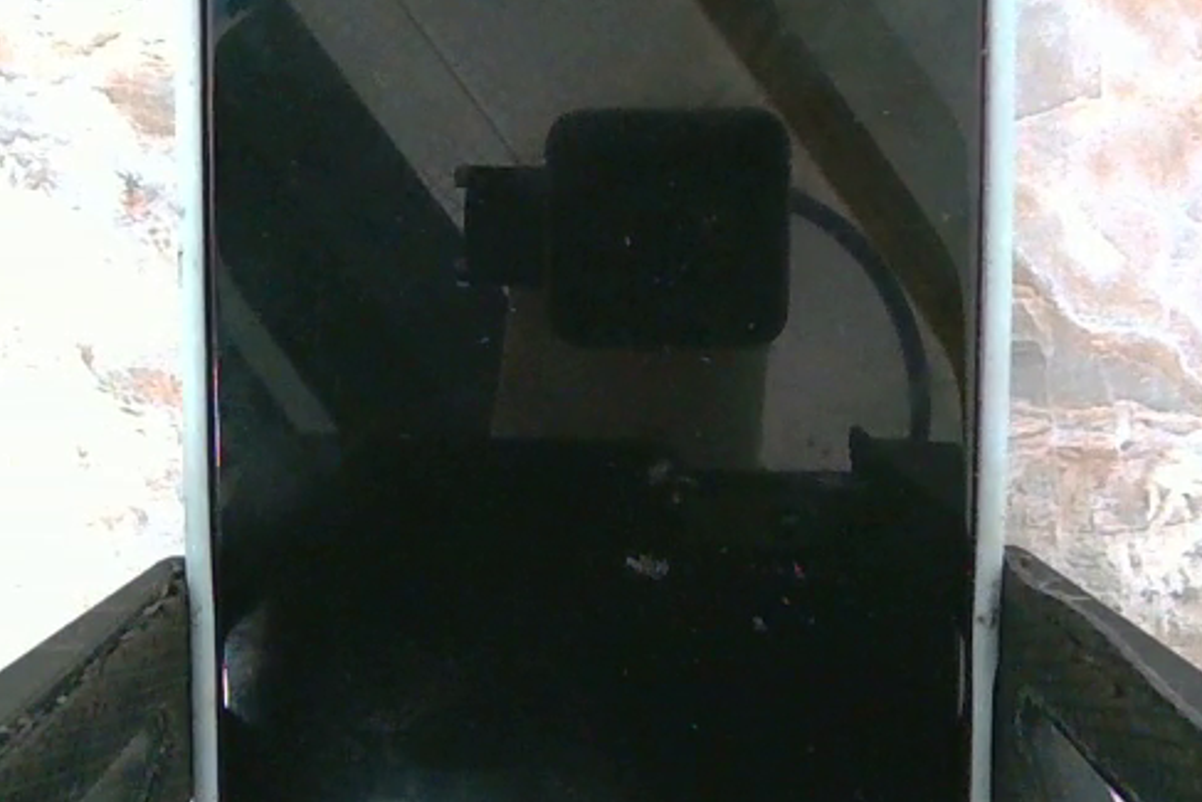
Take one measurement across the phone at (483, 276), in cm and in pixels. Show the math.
Physical span ≈ 7.4 cm
Edge pixels: (188, 276), (1008, 276)
Span in pixels = 1008 − 188 = 820 px
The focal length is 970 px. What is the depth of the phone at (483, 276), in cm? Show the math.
Depth = focal length × physical span ÷ span in pixels = 970 × 7.4 ÷ 820 = 8.8 cm
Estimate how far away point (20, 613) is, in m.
0.10
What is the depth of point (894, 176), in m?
0.09
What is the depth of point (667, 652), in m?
0.09
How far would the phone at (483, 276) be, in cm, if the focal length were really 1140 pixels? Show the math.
Depth = focal length × physical span ÷ span in pixels = 1140 × 7.4 ÷ 820 = 10.3 cm
